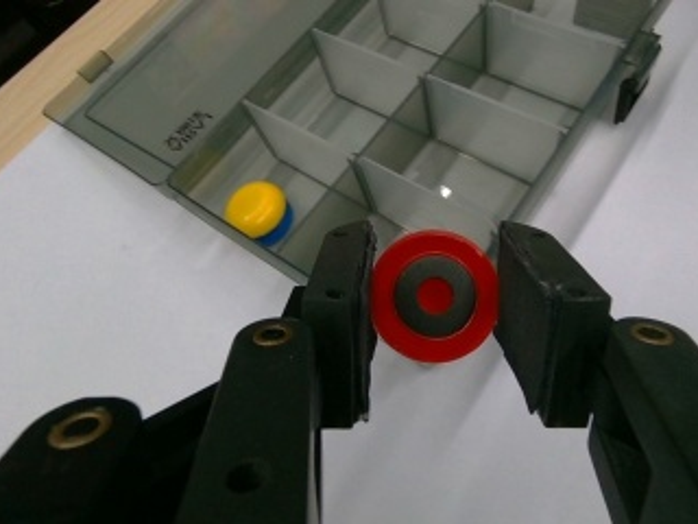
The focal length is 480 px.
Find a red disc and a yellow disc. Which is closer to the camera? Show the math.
Red disc: at (437, 350), depth ≈ 9.4 cm
Yellow disc: at (258, 204), depth ≈ 21.3 cm
Compare the depths: 9.4 < 21.3
Closer: red disc
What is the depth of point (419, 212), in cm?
18.9
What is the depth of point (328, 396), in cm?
7.9
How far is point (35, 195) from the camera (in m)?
0.26
